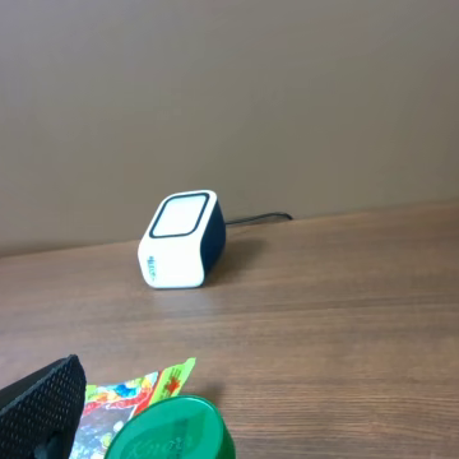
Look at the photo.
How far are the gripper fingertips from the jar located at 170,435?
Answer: roughly 15.8 cm
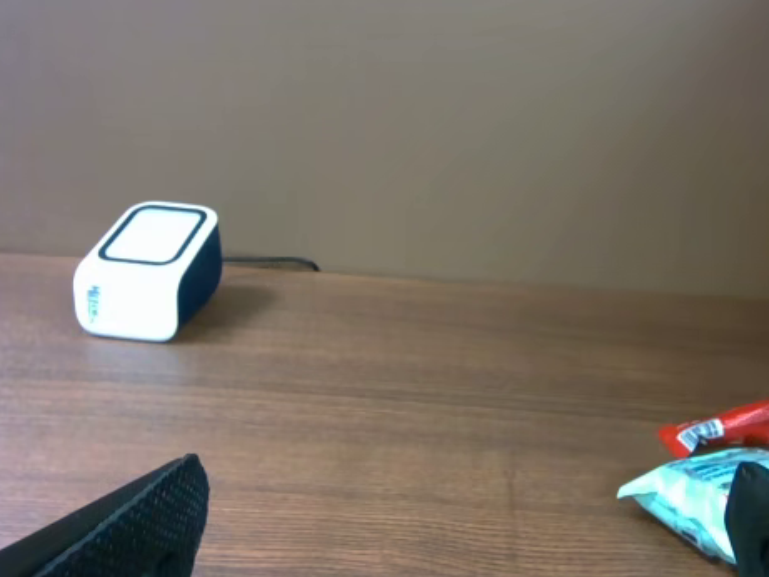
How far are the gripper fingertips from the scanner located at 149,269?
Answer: roughly 44.2 cm
